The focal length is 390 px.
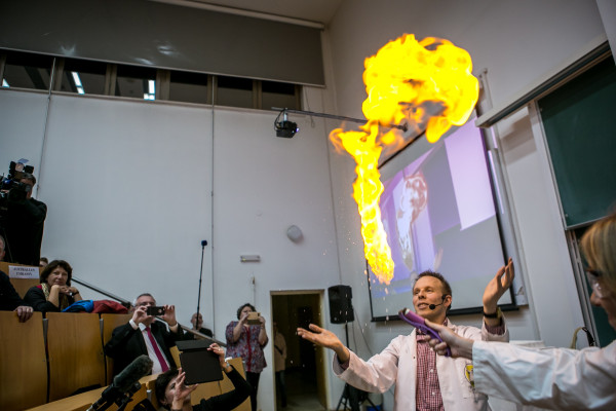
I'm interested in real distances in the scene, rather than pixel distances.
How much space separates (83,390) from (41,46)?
6776 mm

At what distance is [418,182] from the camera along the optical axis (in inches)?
210

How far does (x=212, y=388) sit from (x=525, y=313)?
301 centimetres

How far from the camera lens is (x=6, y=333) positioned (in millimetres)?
2219

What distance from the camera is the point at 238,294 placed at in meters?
6.83

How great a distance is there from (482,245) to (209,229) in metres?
4.58

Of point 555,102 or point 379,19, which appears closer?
point 555,102

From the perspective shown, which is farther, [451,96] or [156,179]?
[156,179]

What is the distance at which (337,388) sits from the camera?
6863 millimetres

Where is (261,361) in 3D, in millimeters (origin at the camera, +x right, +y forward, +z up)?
(-667, 5562, -2221)

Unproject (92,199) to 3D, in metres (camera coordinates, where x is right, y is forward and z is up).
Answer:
(-3.62, 6.55, 0.09)

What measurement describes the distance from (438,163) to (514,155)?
1113 mm

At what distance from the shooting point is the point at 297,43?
343 inches

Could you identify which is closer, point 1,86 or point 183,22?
point 1,86

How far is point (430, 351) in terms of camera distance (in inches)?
87.0

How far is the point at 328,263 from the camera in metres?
7.52

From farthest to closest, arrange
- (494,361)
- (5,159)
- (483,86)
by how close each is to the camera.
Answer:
(5,159) → (483,86) → (494,361)

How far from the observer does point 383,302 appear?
616 cm

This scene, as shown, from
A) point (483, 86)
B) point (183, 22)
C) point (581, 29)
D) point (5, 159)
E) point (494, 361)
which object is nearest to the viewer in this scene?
point (494, 361)

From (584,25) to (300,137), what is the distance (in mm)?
5414

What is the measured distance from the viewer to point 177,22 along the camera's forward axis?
7969 millimetres

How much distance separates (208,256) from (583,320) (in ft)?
17.8

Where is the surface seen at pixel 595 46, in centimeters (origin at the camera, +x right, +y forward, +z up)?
(215, 290, 118)
